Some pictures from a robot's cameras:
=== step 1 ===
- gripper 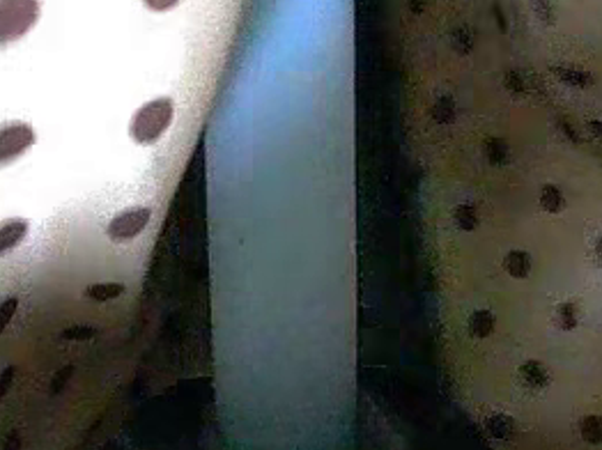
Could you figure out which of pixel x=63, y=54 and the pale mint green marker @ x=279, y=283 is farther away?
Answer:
the pale mint green marker @ x=279, y=283
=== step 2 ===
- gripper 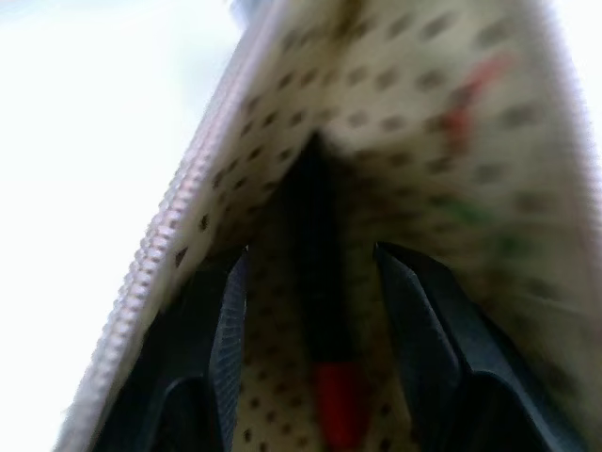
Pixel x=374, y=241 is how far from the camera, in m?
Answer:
0.115 metres
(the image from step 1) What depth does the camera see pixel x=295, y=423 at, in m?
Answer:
0.086 metres
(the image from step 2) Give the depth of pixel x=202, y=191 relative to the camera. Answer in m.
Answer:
0.069 metres
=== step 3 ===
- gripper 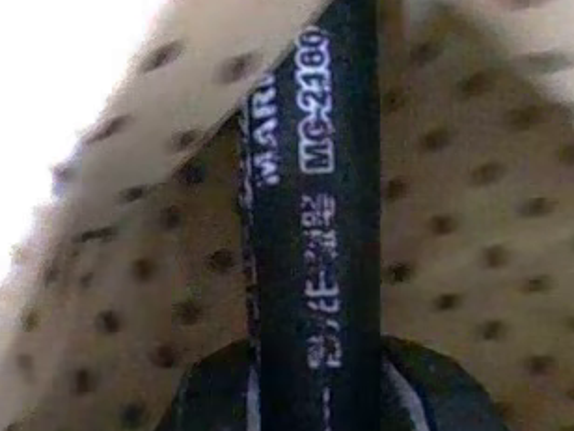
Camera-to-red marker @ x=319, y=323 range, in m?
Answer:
0.083 metres
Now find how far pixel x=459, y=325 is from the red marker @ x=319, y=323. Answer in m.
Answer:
0.038 metres
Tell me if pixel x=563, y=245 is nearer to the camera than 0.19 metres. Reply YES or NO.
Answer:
YES
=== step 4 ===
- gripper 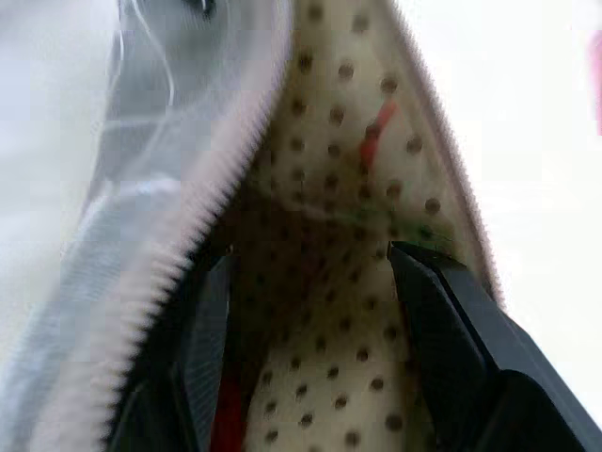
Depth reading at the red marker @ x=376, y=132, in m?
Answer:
0.085 metres
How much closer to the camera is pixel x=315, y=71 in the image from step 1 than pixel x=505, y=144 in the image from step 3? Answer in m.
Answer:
0.027 metres
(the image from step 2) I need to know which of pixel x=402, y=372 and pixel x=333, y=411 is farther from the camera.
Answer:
pixel x=333, y=411
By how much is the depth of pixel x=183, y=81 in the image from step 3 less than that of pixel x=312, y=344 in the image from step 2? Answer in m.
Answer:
0.035 metres
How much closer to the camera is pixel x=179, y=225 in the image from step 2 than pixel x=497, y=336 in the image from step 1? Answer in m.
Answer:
0.025 metres
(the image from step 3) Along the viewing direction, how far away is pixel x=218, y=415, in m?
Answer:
0.075 metres
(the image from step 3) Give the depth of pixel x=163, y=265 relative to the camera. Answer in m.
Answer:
0.099 metres
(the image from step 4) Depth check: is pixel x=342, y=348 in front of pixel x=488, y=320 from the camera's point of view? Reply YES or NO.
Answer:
NO
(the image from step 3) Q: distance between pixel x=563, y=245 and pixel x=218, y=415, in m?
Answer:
0.059 metres
